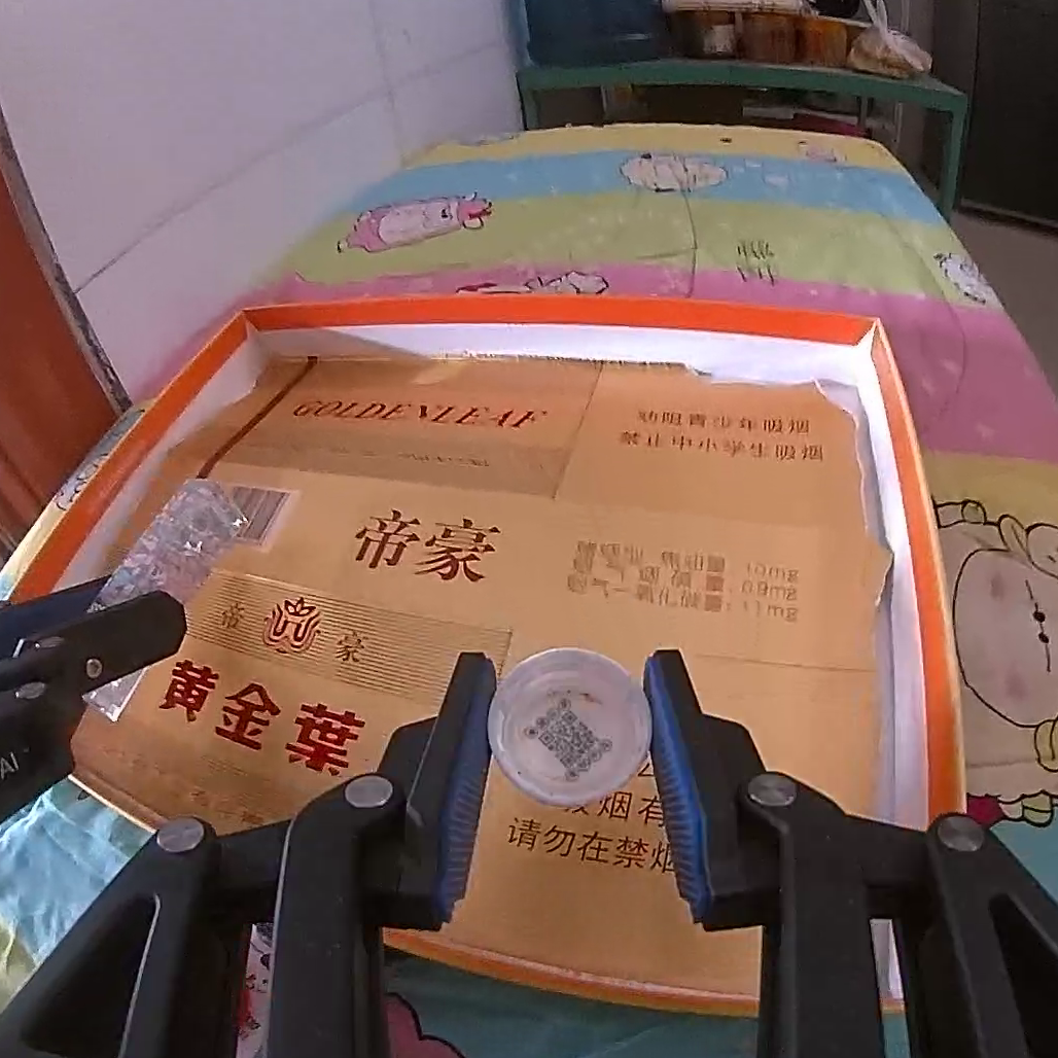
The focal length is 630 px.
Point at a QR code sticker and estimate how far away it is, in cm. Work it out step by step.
Location: (570, 733)
Edge pixels: (545, 713), (593, 765)
Apparent size = sqrt((593 - 545)**2 + (765 - 713)**2) = 71 px
Actual size ~ 1.4 cm
Distance = focal length * actual size / apparent size = 630 * 1.4 / 71 = 12.4 cm
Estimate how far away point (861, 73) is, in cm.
84.2
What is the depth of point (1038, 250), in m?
1.474
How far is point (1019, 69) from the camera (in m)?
1.230
